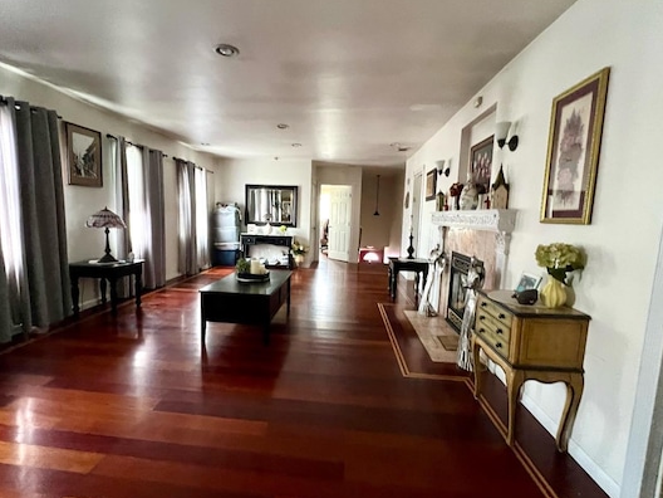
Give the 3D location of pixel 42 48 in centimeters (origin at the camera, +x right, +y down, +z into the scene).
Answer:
(-225, -155, 260)

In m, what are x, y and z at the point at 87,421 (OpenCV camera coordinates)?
(-1.47, 1.04, 2.00)

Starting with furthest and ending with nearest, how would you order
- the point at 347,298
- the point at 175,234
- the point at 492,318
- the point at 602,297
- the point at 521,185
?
the point at 175,234, the point at 347,298, the point at 521,185, the point at 492,318, the point at 602,297

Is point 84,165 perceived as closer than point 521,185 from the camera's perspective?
No

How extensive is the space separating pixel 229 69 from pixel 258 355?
98.2 inches

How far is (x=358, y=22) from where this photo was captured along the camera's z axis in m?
2.23

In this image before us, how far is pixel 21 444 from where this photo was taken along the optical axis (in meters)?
1.78

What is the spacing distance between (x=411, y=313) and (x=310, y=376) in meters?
2.21

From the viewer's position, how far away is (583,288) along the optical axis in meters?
1.96

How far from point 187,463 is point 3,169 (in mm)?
3104

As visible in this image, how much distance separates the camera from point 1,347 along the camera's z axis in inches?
115

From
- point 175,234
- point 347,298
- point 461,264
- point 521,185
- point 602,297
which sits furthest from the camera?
point 175,234

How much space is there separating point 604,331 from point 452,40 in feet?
6.68

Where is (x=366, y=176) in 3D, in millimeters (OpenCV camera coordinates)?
(967, -2081, 10203)

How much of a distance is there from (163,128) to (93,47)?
9.06ft

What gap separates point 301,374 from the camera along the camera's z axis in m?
2.77

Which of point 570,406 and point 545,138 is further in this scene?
point 545,138

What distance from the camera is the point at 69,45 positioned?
2556mm

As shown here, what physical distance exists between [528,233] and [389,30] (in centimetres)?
166

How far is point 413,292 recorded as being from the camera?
5.90 metres

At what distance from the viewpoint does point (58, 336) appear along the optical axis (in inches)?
128

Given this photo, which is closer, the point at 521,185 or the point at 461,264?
the point at 521,185

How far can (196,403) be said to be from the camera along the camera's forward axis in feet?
7.45
